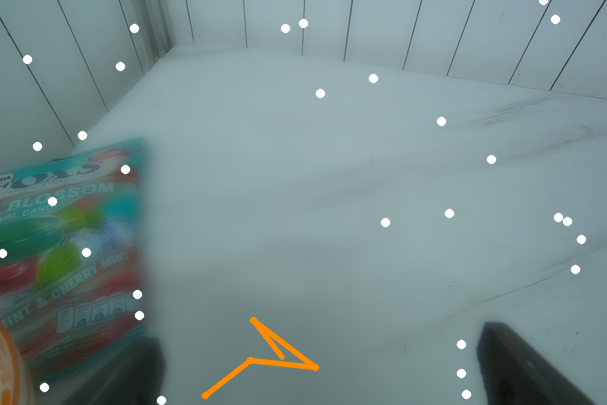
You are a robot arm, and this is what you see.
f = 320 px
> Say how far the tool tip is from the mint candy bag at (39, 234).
0.195 meters
